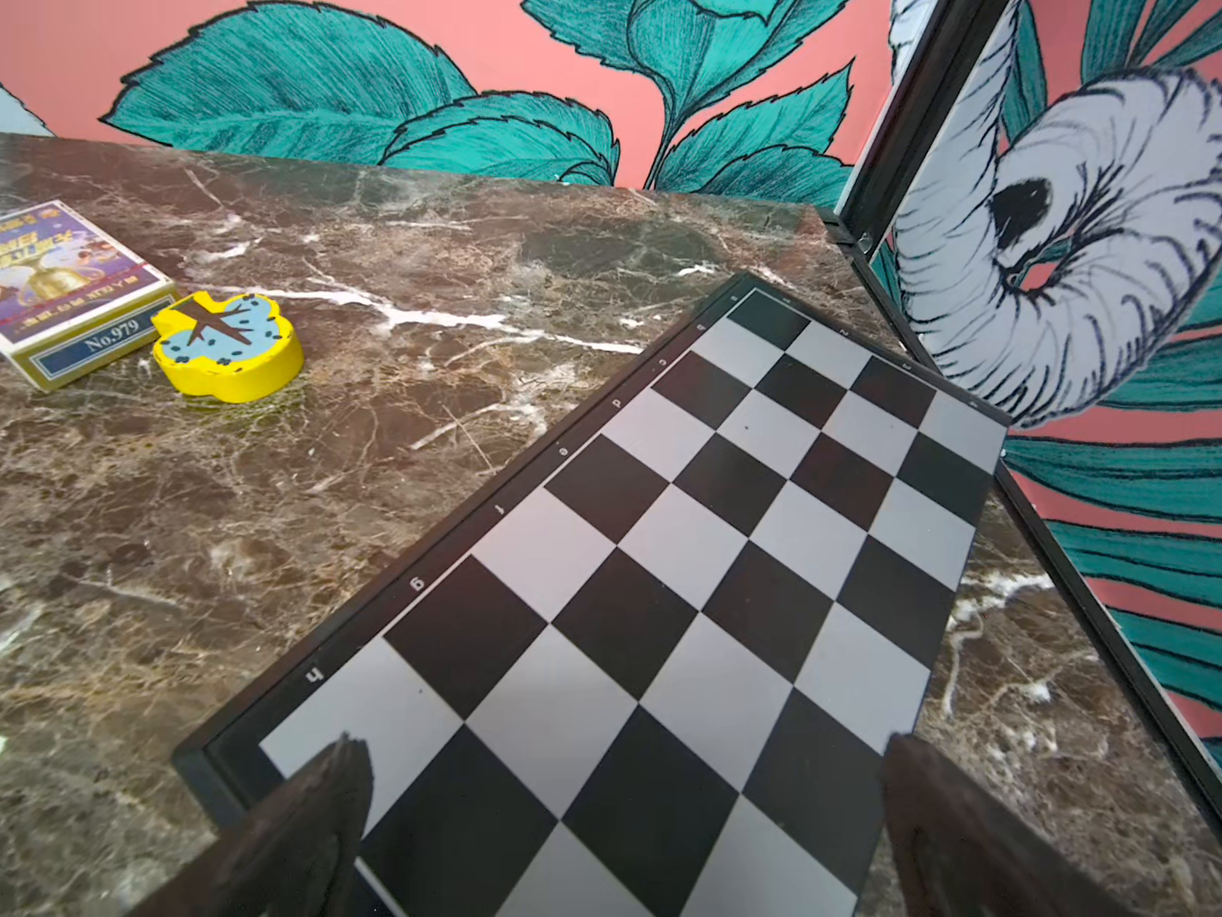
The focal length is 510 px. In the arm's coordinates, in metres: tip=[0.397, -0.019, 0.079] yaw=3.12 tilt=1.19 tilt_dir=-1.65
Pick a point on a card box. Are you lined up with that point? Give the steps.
Card box: at (33, 294)
Going straight down, the gripper lands at: (596, 808)
Offset right in the image ≈ -0.230 m
Offset up in the image ≈ 0.157 m
Image right, in the arm's axes = (cos(yaw), sin(yaw)) = (cos(3.12), sin(3.12)) = (-1.000, 0.022)
Image up, in the arm's axes = (-sin(yaw), cos(yaw)) = (-0.022, -1.000)
Move = offset right × image right + offset up × image up = -0.230 × (-1.000, 0.022) + 0.157 × (-0.022, -1.000) = (0.227, -0.162) m
New position = tip + move = (0.397, -0.019) + (0.227, -0.162) = (0.624, -0.181) m
Distance to move = √(0.227² + (-0.162)²) = 0.279 m
Lined up (within 0.02 m)? 0.279 ≥ 0.02, so no
